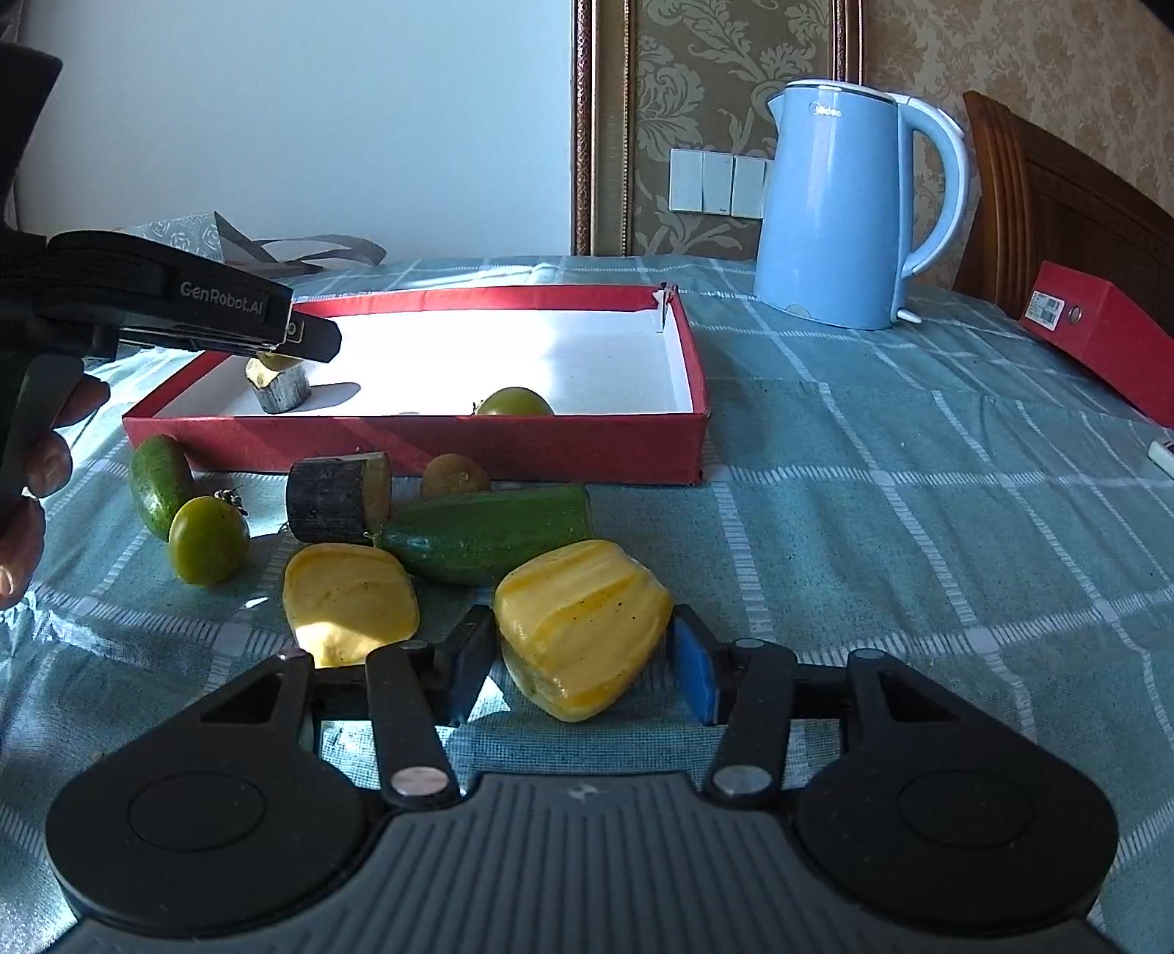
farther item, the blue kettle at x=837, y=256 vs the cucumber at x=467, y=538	blue kettle
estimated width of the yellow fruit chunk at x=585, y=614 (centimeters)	4.0
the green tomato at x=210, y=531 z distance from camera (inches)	6.7
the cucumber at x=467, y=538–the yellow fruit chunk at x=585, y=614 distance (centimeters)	6.1
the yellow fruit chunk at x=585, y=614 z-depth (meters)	0.127
